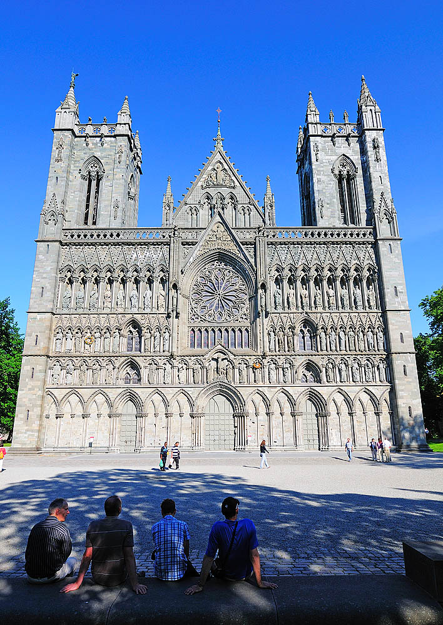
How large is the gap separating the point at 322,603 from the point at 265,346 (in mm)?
29109

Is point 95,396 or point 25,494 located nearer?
point 25,494

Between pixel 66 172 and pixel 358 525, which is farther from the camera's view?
pixel 66 172

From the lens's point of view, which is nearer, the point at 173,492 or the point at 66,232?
the point at 173,492

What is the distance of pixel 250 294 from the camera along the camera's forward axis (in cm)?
3512

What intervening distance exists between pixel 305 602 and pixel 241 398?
28.1m

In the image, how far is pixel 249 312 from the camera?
3472cm

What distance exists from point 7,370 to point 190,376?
19.3 meters

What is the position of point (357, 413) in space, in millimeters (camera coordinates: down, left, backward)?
(7937, -10689, -31766)

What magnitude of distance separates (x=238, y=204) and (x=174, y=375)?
17300 mm

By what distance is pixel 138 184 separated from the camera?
46.5m

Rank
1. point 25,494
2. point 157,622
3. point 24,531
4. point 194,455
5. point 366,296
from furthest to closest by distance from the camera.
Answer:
1. point 366,296
2. point 194,455
3. point 25,494
4. point 24,531
5. point 157,622

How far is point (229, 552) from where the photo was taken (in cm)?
482

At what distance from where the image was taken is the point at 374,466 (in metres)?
22.1

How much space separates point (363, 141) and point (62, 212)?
3022 centimetres

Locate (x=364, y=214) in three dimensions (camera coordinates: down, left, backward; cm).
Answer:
(-933, -1362, -3853)

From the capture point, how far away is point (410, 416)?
3144cm

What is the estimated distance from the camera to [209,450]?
1237 inches

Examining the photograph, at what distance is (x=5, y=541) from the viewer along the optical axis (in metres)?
8.24

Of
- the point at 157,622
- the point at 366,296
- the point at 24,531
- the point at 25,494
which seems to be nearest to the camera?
the point at 157,622

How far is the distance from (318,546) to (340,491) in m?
6.66

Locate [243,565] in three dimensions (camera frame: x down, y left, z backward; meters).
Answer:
(3.02, -0.26, -4.82)

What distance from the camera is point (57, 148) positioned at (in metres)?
39.4
